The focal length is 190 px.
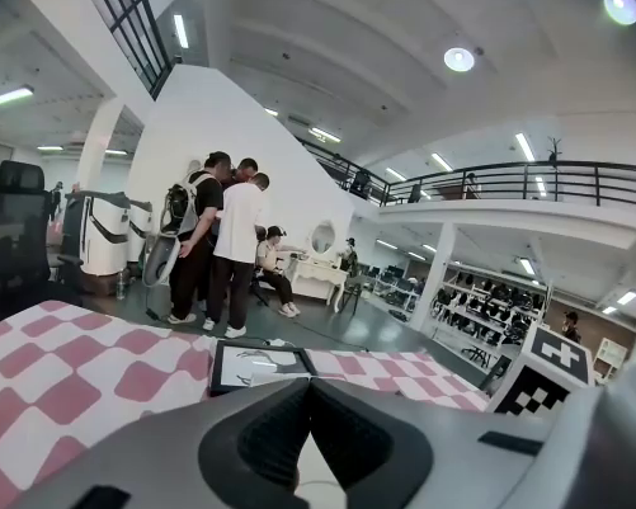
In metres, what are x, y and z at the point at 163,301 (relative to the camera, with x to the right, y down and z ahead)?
(-1.722, 0.475, 1.716)

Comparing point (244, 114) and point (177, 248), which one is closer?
point (177, 248)

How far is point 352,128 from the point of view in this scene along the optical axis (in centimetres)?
659.2

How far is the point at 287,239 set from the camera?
3.23 metres

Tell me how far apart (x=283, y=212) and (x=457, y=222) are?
3.26 meters

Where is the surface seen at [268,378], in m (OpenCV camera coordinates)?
(-0.062, 0.157, 0.207)

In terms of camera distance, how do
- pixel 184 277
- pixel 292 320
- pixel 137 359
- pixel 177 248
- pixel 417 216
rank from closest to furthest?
pixel 137 359, pixel 177 248, pixel 184 277, pixel 292 320, pixel 417 216

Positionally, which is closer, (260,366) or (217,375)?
(217,375)

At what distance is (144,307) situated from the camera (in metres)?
1.44

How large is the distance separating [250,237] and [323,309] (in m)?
2.19

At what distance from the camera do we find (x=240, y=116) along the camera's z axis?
2.73 metres

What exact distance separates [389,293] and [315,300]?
372.3 cm

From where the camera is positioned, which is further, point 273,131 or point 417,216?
point 417,216

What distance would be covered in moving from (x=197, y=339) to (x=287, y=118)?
8.31m

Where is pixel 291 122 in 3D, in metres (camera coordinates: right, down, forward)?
(-0.938, -5.075, 6.722)

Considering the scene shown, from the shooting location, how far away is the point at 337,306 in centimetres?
331.3

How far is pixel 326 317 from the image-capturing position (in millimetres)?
2883

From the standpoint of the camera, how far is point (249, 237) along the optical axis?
1.55 m

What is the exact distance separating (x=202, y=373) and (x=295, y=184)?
3.25 m

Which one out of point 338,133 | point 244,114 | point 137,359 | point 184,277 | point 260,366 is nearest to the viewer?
point 137,359

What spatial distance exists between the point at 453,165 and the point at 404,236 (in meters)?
3.12

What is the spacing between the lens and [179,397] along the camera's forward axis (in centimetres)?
18.5

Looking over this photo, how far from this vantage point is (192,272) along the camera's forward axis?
4.872ft
